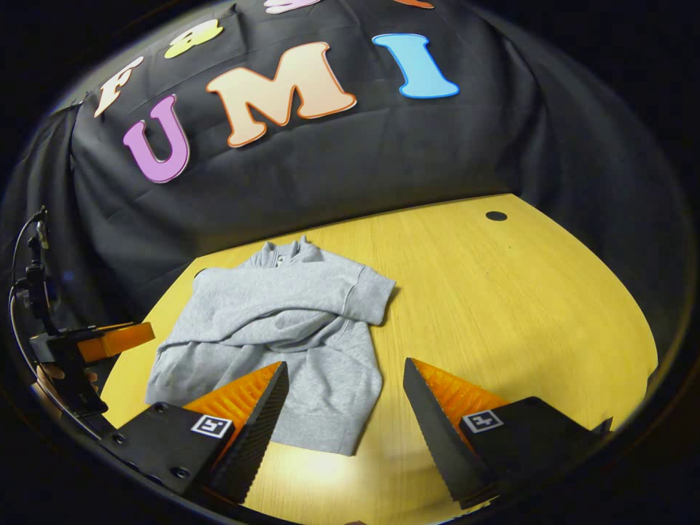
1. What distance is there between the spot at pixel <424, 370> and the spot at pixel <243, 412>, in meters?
0.103 meters
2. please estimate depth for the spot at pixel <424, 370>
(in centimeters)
12.1 centimeters
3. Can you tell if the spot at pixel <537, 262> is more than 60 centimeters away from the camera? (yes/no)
no
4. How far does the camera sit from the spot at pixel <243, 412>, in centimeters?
7.7 centimeters
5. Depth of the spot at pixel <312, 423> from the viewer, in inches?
7.9 inches
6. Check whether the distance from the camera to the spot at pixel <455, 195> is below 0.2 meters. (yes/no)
no
